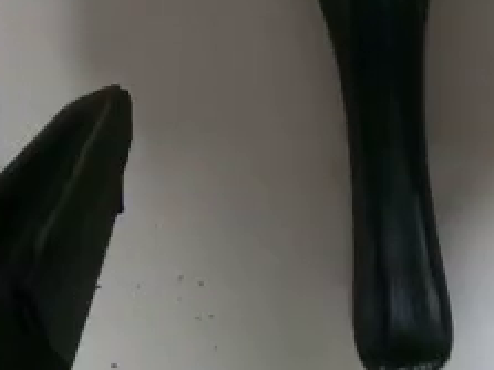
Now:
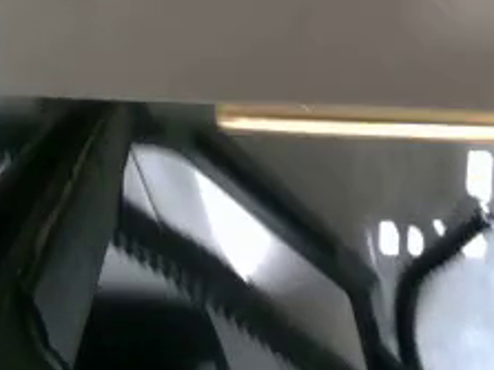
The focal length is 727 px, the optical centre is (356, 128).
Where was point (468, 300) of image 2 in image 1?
out of view
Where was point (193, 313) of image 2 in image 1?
out of view
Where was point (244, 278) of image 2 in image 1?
out of view
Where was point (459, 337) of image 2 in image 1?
out of view
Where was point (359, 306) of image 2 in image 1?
out of view
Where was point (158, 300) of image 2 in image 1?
out of view
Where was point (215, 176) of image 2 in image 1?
out of view
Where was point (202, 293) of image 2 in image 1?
out of view
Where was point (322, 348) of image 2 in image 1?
out of view
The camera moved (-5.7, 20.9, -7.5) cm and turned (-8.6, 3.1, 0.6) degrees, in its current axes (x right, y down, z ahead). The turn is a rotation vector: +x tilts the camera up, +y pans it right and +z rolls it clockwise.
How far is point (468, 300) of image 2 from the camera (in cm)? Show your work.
In image 1: out of view, so can't triangulate
Estimated depth ≈ 73.3 cm
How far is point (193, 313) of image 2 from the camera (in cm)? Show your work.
In image 1: out of view, so can't triangulate
Estimated depth ≈ 41.9 cm
